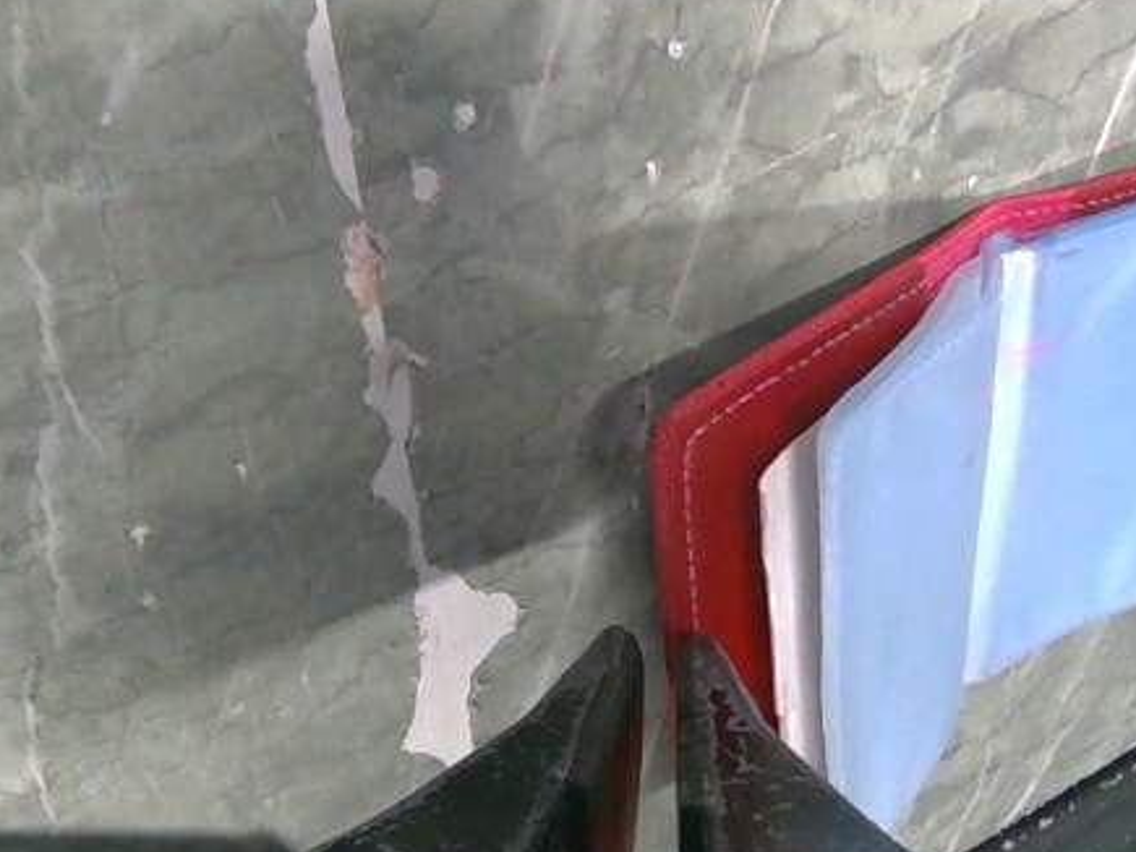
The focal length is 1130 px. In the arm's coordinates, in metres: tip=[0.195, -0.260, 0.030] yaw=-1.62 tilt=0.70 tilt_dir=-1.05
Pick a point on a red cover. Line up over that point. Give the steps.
Red cover: pixel (727, 429)
Spot straight below the gripper: (562, 560)
Offset right in the picture ≈ 0.018 m
Offset up in the picture ≈ 0.023 m
Picture right, in the arm's axes = (cos(yaw), sin(yaw)) = (cos(-1.62), sin(-1.62)) = (-0.049, -0.999)
Picture up, in the arm's axes = (-sin(yaw), cos(yaw)) = (0.999, -0.049)
Move = offset right · picture right + offset up · picture up = 0.018 · (-0.049, -0.999) + 0.023 · (0.999, -0.049) = (0.022, -0.019) m
Goal = tip + move = (0.195, -0.260) + (0.022, -0.019) = (0.217, -0.279) m
Distance to move = √(0.022² + (-0.019)²) = 0.029 m
Lined up before moving (within 0.02 m)? 0.029 ≥ 0.02, so no
